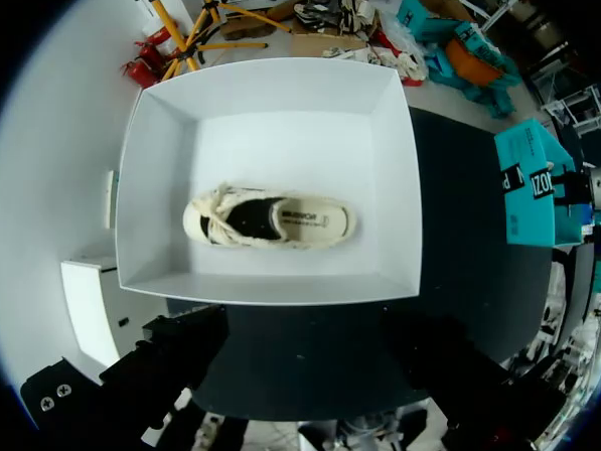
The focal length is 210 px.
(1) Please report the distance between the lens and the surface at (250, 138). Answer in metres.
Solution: 0.350 metres
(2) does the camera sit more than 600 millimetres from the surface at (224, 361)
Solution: No
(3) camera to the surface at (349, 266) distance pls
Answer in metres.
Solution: 0.341 metres
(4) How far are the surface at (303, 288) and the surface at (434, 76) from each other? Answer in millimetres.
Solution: 1806 millimetres
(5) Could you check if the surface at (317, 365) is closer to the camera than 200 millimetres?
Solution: No
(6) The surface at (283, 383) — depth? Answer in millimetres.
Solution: 334 millimetres
